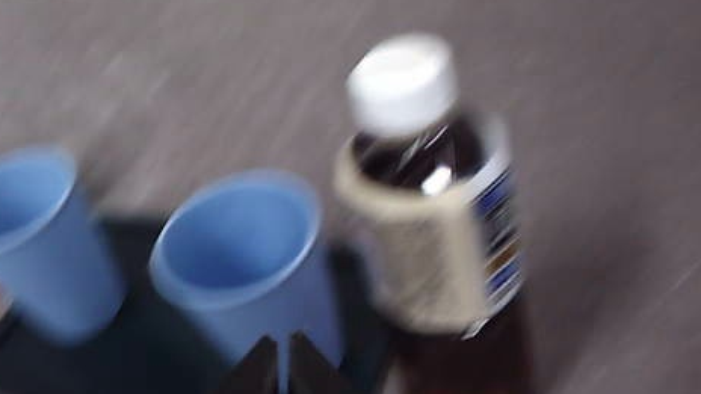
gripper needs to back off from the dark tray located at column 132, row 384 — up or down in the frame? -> up
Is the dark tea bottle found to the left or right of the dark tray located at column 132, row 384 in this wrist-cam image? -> right
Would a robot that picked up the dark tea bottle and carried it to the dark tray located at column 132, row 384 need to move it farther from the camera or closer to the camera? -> farther
